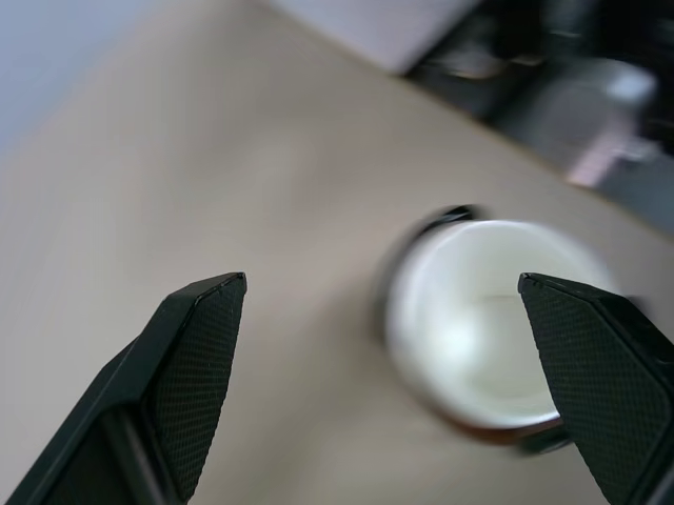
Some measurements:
Q1. Depth of the spot at pixel (217, 412) from the viewer? Answer in a sentence.
A1. Along the camera's viewing axis, the spot at pixel (217, 412) is 8.4 cm out.

Q2. Between the spot at pixel (606, 200) and the spot at pixel (217, 412), what's the distance? Answer in a sentence.
A2. The estimated distance from the spot at pixel (217, 412) to the spot at pixel (606, 200) is 25.0 cm.

Q3. Range to the spot at pixel (174, 466)? Answer in a sentence.
A3. Seen from the camera, the spot at pixel (174, 466) lies at a depth of 6.5 cm.

Q4. What's the depth to the spot at pixel (606, 200)? Answer in a sentence.
A4. The spot at pixel (606, 200) appears at a camera distance of 24.1 cm.

Q5. What is the distance between the camera and the spot at pixel (600, 462)? Answer in a sentence.
A5. Seen from the camera, the spot at pixel (600, 462) lies at a depth of 7.3 cm.

Q6. Could you check if the spot at pixel (652, 423) is closer to the camera than 14 cm?
A6. Yes.

Q7. Find the real distance, not the image one, between the spot at pixel (174, 466) and the spot at pixel (652, 423). Answer in a sentence.
A7. The spot at pixel (652, 423) lies at a distance from the spot at pixel (174, 466) of about 7.3 cm.

Q8. Please report the distance between the lens and the spot at pixel (217, 355). Answer in a sentence.
A8. The camera depth at the spot at pixel (217, 355) is 8.4 cm.

